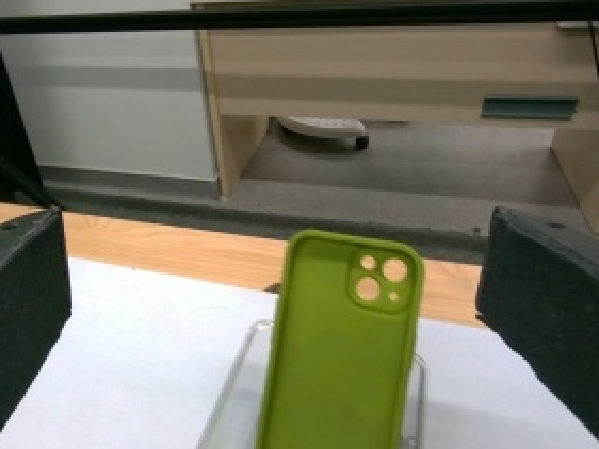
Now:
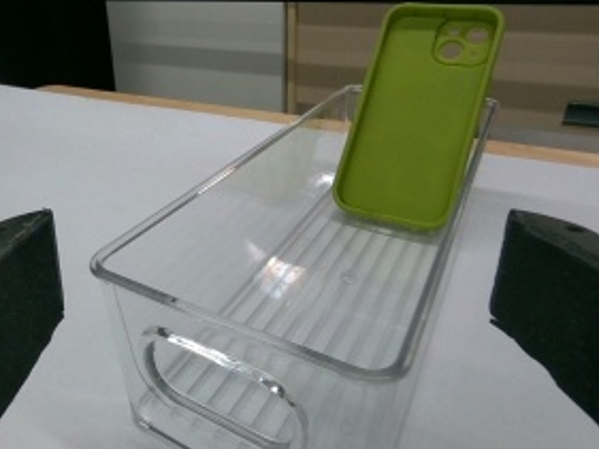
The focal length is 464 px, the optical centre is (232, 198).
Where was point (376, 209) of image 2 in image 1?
out of view
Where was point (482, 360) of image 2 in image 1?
out of view
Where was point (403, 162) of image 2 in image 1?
[329, 433]
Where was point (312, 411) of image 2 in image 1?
out of view
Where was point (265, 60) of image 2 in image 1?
[182, 76]
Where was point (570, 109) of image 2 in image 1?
[486, 103]
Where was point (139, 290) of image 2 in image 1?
out of view
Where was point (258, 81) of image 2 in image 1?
[178, 97]
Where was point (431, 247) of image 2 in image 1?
out of view
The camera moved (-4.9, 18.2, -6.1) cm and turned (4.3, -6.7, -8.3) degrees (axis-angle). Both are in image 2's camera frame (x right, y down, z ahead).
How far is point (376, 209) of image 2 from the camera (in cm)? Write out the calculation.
In image 1: out of view, so can't triangulate
Depth by eye ≈ 29.9 cm
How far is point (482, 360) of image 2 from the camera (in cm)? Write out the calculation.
In image 1: out of view, so can't triangulate
Depth by eye ≈ 19.9 cm
